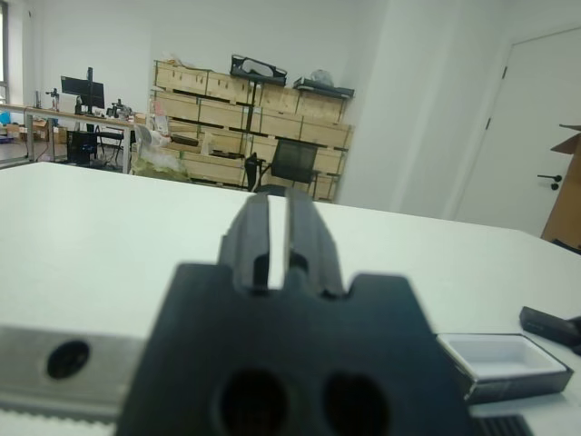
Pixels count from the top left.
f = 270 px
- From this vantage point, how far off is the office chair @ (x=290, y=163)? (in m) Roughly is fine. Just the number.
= 3.0
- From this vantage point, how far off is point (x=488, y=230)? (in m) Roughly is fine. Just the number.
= 0.8
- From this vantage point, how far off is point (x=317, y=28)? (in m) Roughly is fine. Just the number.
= 3.2
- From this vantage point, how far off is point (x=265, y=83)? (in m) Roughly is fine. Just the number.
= 2.9
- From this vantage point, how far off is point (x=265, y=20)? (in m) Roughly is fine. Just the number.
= 3.2
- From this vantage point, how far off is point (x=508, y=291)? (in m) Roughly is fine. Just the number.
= 0.4
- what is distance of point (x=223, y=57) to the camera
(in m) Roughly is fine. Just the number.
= 3.3
